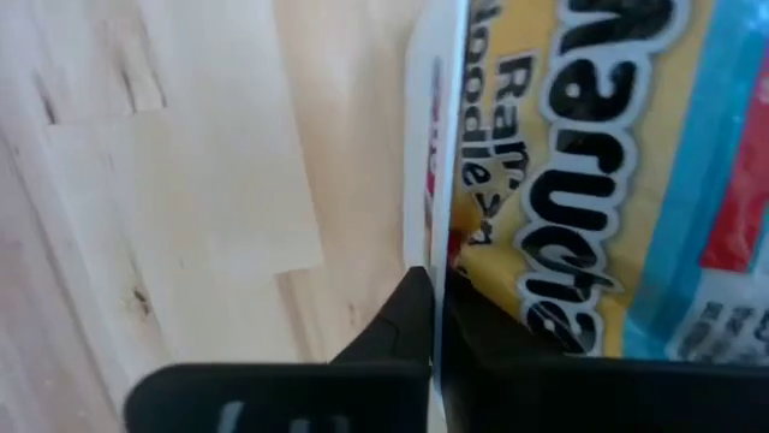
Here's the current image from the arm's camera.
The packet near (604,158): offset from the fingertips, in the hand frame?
1.0 in to the right, 1.7 in up, 1.3 in back
